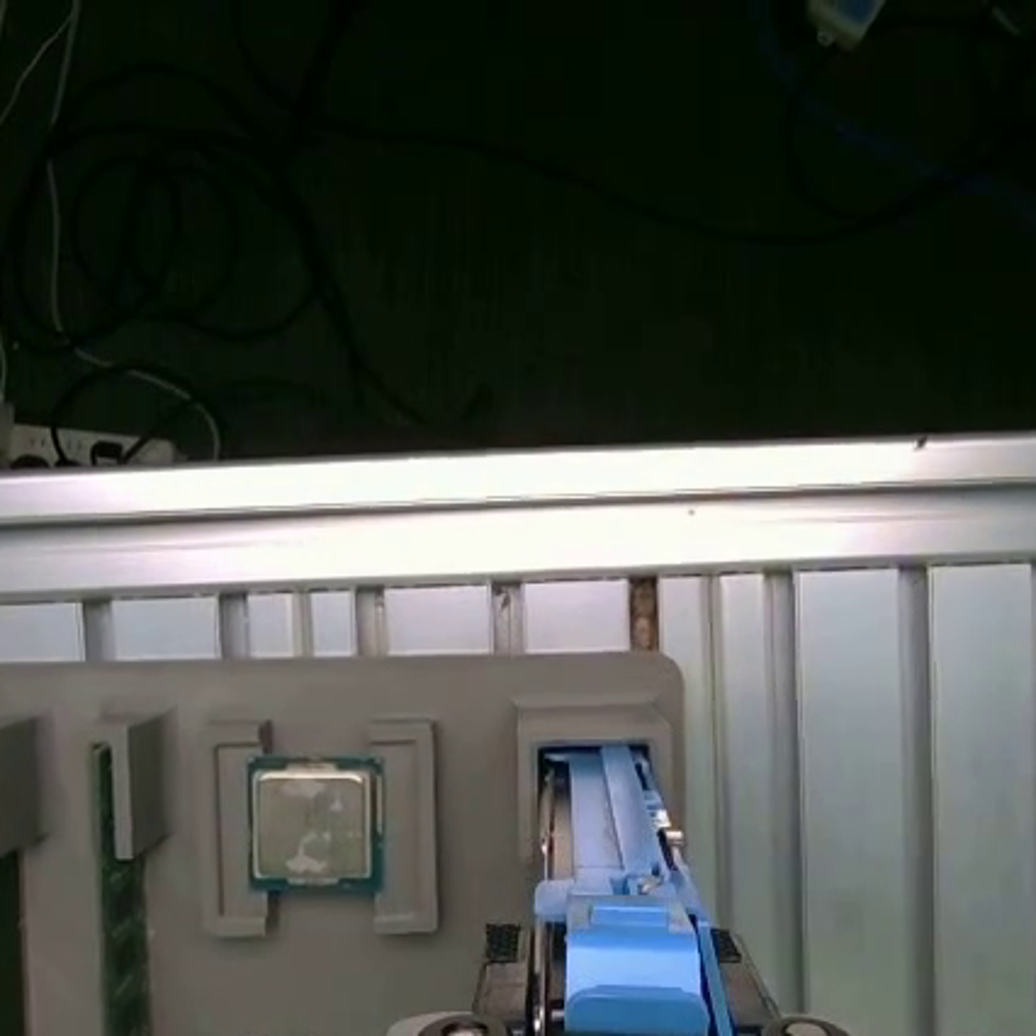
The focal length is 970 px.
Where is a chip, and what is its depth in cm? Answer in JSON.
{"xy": [314, 823], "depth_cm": 26.2}
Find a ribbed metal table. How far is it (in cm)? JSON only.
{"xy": [1005, 728], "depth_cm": 28.7}
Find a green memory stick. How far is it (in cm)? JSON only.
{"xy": [122, 925], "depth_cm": 25.9}
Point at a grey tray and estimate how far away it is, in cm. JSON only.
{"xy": [443, 708], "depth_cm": 27.3}
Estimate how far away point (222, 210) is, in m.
1.089
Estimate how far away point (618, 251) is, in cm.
109.8
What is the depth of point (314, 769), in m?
0.262
